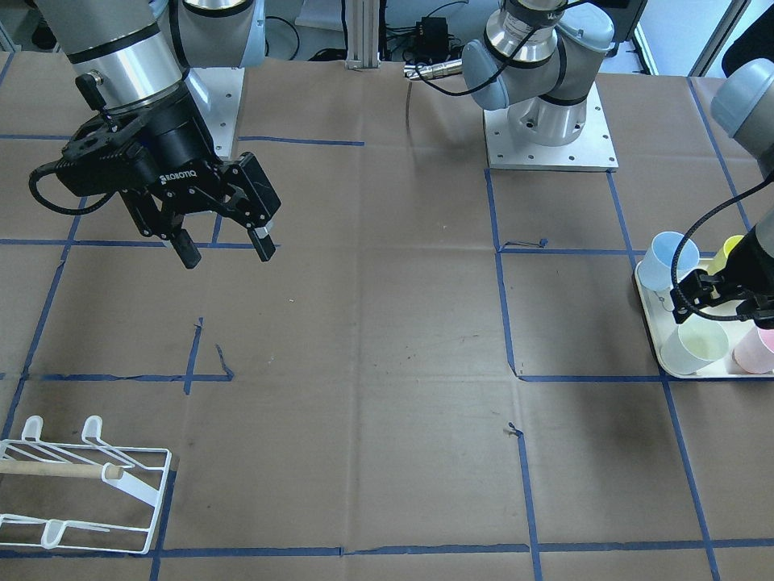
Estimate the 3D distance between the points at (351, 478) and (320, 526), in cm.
7.3
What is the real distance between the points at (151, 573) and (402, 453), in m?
0.353
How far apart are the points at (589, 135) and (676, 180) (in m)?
0.186
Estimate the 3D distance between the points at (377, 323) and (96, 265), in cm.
47.9
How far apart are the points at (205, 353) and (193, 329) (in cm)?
4.8
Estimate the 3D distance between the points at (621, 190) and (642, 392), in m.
0.403
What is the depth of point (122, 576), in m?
0.707
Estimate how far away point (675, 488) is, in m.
0.796
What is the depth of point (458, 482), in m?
0.786
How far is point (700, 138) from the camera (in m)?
1.149
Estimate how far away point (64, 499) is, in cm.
74.7
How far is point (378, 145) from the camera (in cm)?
109.3
